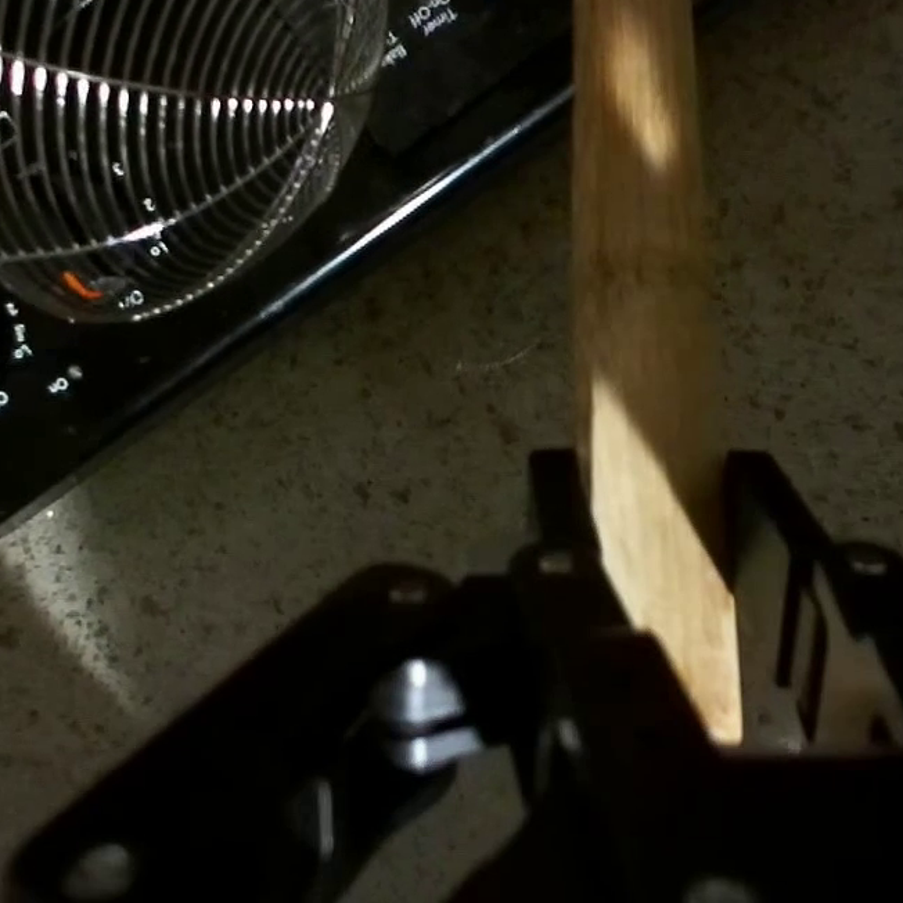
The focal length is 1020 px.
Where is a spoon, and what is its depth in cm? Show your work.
Position in the image: (635, 225)
Endpoints: (572, 328), (714, 320)
Size in pixels = sqrt((714 - 572)^2 + (328 - 320)^2) = 142 px
Physical size: about 2.4 cm
Depth = focal length * physical size / size in pixels = 1020 * 2.4 / 142 = 17.2 cm
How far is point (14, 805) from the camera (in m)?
0.521
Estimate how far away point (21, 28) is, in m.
0.394
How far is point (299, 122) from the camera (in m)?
0.394
